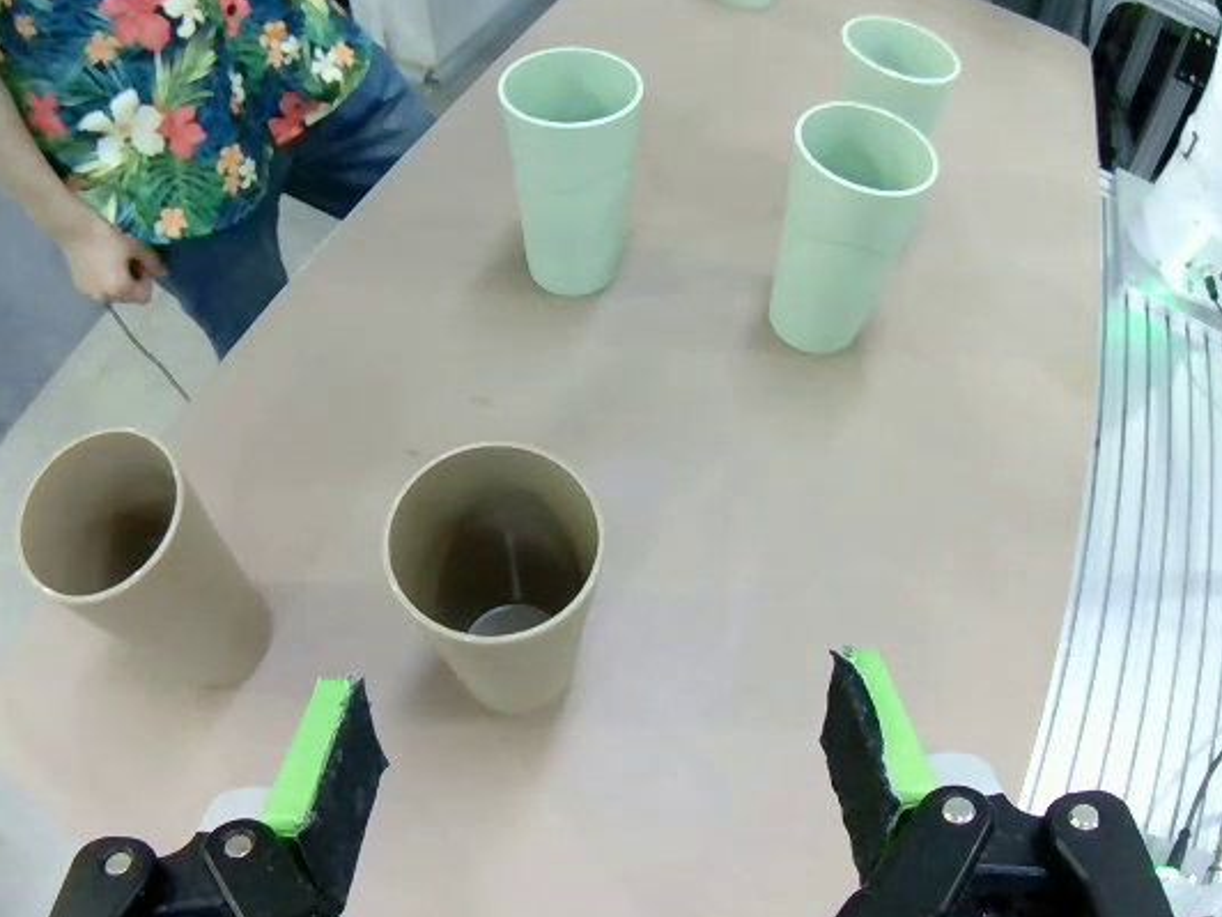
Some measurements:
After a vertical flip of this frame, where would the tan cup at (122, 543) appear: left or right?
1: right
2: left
2
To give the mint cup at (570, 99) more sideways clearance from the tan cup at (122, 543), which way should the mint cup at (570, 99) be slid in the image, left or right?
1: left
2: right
2
